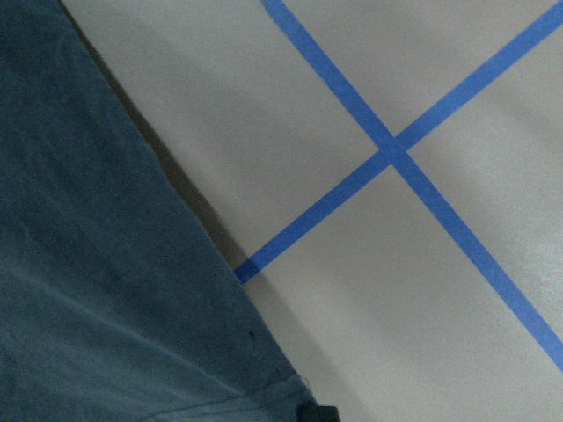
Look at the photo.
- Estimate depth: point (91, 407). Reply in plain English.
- Roughly 23.6 cm.
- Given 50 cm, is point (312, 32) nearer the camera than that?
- Yes
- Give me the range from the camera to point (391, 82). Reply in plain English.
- Depth: 21.7 cm.
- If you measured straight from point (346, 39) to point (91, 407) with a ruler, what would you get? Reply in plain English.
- I'd say 25.3 cm.
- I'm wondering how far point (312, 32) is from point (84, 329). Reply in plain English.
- Roughly 20.2 cm.
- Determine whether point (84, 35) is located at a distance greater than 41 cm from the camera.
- No
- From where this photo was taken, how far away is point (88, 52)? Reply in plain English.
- That's 23.6 cm.
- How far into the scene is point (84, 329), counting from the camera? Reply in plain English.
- Maybe 22.1 cm.
